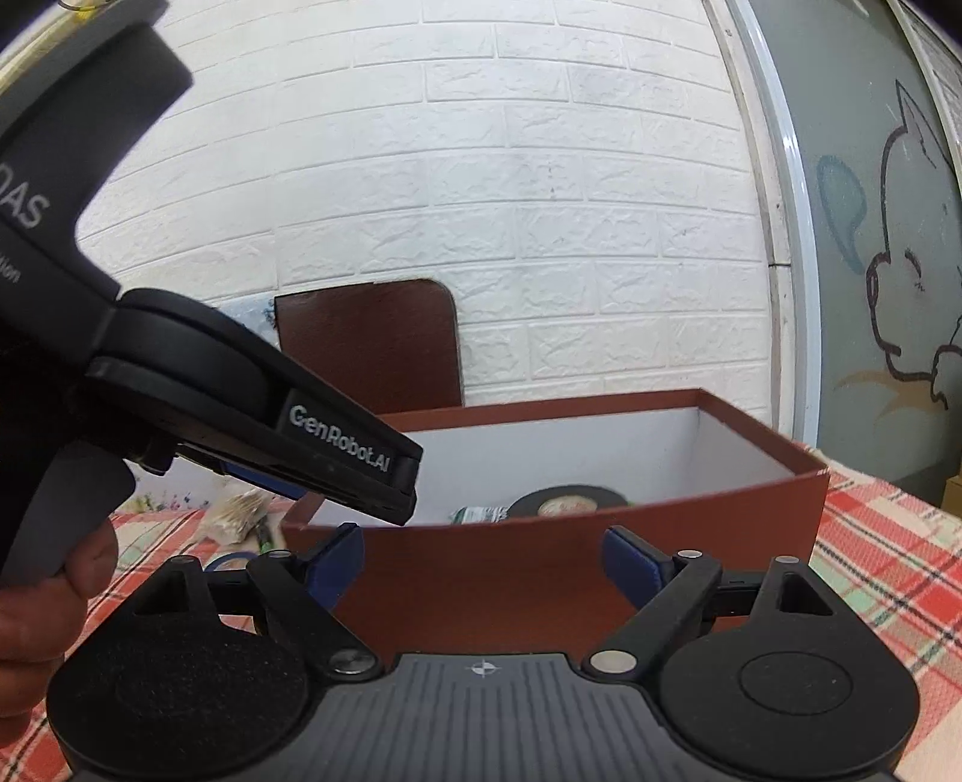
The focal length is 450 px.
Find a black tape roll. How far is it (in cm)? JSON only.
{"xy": [586, 498], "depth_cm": 27.8}
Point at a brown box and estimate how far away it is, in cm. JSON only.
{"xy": [709, 479], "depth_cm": 32.3}
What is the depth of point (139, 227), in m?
0.427
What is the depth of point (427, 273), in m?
0.501
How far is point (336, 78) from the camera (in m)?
0.427
